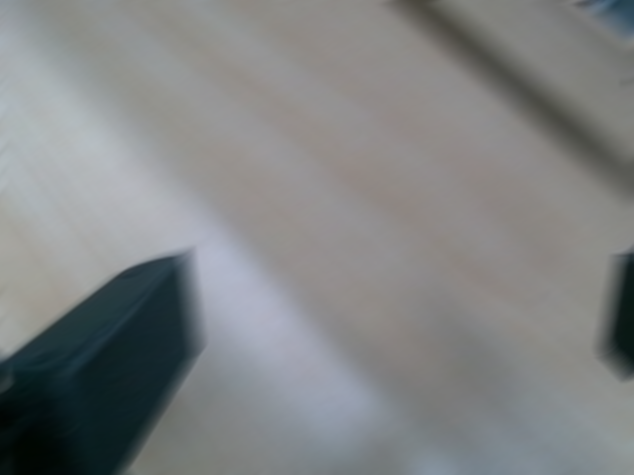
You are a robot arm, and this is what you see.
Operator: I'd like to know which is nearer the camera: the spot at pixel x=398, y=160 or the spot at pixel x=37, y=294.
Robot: spot at pixel x=37, y=294
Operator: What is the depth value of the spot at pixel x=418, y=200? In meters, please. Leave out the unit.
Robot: 0.148
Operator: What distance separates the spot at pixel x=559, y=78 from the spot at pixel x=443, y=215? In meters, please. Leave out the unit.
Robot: 0.151
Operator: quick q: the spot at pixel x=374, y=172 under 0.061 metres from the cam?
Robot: Nope.
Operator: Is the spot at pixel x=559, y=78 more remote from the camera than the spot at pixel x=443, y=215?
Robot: Yep.
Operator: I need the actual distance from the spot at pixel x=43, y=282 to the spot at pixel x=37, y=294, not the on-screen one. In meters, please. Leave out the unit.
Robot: 0.003
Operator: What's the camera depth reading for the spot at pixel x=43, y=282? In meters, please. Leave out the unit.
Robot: 0.102
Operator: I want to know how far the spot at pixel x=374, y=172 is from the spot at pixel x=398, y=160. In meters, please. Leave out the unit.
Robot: 0.013
